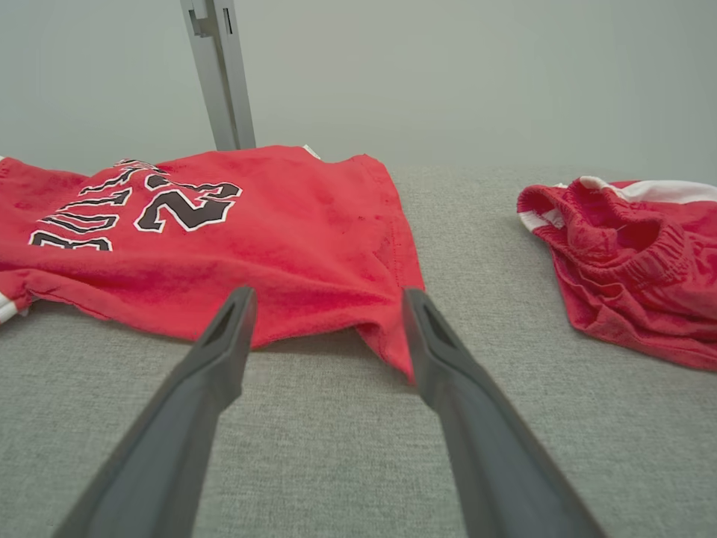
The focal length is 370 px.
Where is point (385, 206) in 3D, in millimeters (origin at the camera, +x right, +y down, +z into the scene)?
(20, -47, 282)

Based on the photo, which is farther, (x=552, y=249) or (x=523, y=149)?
(x=523, y=149)

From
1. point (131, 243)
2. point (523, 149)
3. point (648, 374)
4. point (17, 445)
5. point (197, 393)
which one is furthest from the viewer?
point (523, 149)

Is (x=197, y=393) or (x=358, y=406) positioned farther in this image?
(x=358, y=406)

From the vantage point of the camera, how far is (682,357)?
0.645 ft

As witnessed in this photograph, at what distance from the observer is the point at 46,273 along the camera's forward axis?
19.7cm

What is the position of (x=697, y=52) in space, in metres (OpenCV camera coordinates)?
(0.542, -0.345, 0.615)

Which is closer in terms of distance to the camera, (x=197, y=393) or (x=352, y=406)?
(x=197, y=393)

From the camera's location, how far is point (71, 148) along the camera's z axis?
652mm

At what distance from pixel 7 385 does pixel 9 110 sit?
28.82 inches

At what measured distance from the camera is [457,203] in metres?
0.325

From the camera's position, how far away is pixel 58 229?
251 millimetres

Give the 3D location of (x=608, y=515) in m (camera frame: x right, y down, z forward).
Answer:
(0.095, 0.094, 0.147)

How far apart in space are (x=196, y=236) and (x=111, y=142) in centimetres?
58.3

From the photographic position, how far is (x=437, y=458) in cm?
15.9

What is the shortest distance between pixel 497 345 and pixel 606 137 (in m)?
0.675

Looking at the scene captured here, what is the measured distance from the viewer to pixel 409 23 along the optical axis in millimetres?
571

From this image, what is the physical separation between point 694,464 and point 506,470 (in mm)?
162

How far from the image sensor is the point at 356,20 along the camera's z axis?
1.851 feet

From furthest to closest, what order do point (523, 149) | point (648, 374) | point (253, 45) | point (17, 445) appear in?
point (523, 149) → point (253, 45) → point (648, 374) → point (17, 445)

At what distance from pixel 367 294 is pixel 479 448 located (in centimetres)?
12.1

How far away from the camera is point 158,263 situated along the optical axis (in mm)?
207

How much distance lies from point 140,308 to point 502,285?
216 mm
